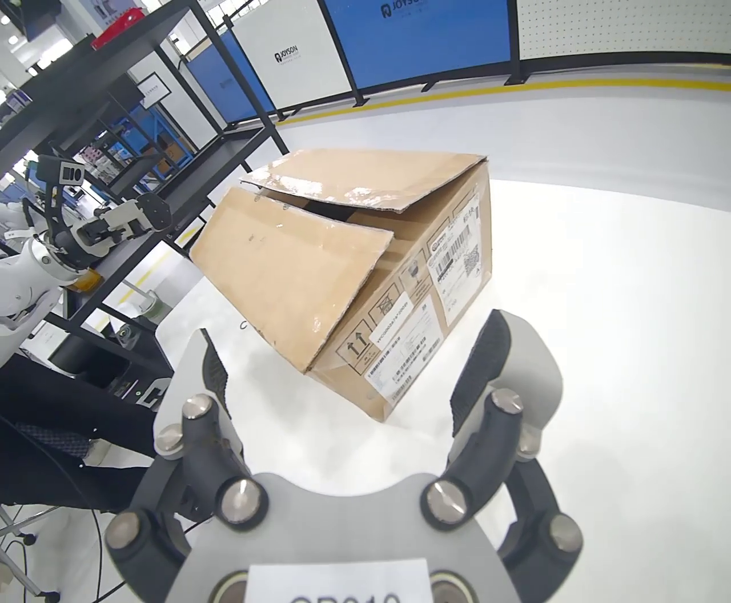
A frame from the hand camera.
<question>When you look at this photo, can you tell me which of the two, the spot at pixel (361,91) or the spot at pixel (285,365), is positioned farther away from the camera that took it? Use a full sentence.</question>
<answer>Of the spot at pixel (361,91) and the spot at pixel (285,365), the more distant from the viewpoint is the spot at pixel (361,91).</answer>
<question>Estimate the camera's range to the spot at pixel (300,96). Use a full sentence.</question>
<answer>Seen from the camera, the spot at pixel (300,96) lies at a depth of 308 centimetres.</answer>
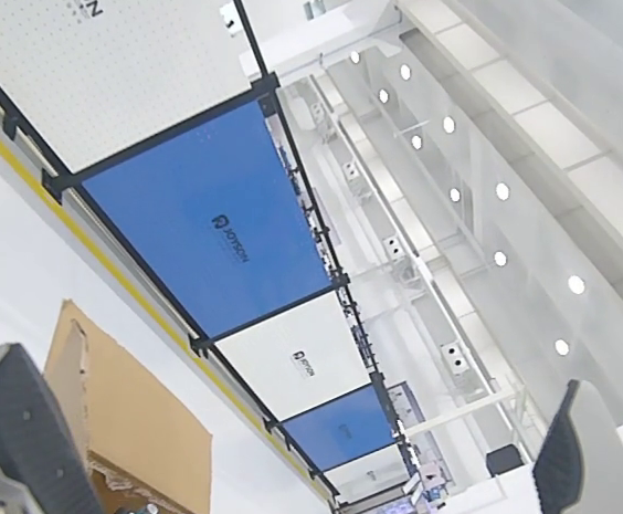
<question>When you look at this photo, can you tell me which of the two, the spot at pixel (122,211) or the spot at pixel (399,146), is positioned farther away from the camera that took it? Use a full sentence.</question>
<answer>Of the spot at pixel (122,211) and the spot at pixel (399,146), the more distant from the viewpoint is the spot at pixel (399,146).</answer>
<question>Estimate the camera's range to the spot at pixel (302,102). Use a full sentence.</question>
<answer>Seen from the camera, the spot at pixel (302,102) lies at a depth of 909 centimetres.</answer>
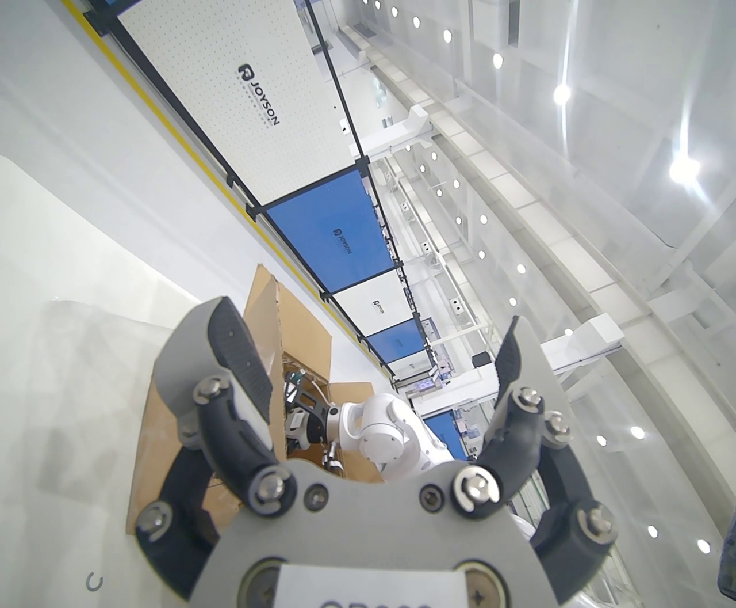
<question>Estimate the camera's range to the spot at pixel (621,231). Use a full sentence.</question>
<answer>Seen from the camera, the spot at pixel (621,231) lies at a depth of 475 centimetres.</answer>
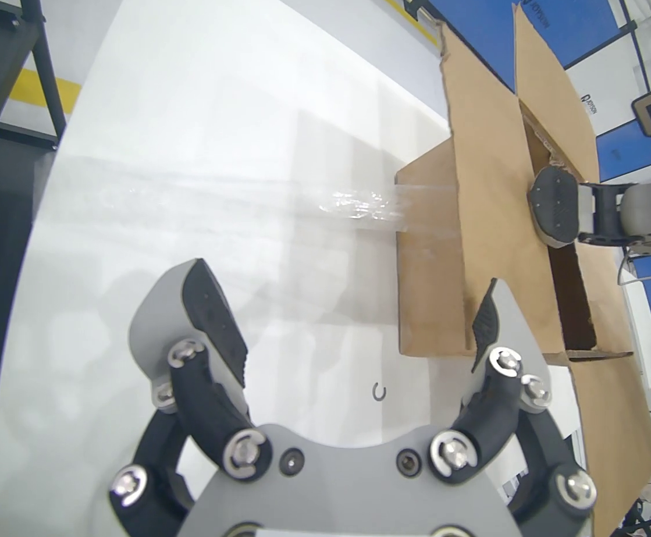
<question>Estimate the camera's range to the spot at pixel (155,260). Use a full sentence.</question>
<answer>Seen from the camera, the spot at pixel (155,260) lies at a depth of 21 centimetres.</answer>
